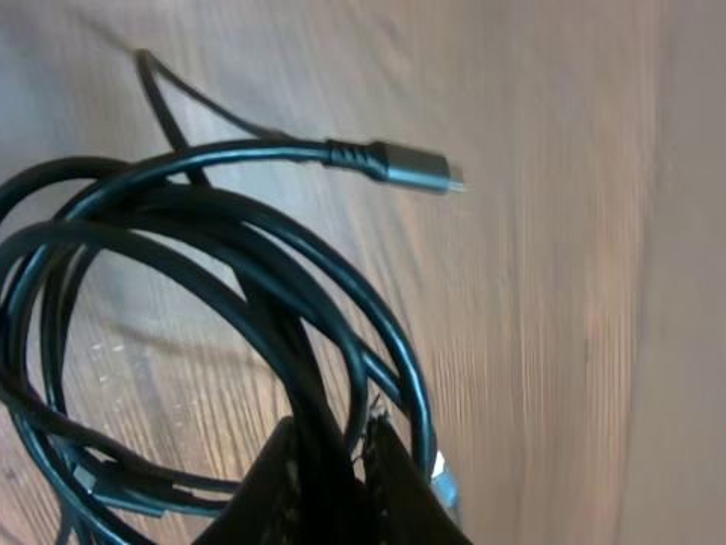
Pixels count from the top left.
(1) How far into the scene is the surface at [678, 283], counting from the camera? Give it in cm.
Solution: 46.8 cm
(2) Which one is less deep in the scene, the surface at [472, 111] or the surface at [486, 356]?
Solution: the surface at [472, 111]
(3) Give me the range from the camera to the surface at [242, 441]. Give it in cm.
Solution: 32.4 cm
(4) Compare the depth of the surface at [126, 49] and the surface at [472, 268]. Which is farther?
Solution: the surface at [472, 268]
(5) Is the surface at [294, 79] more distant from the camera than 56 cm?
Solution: nope
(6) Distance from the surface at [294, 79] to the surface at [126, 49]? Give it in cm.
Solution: 8.7 cm
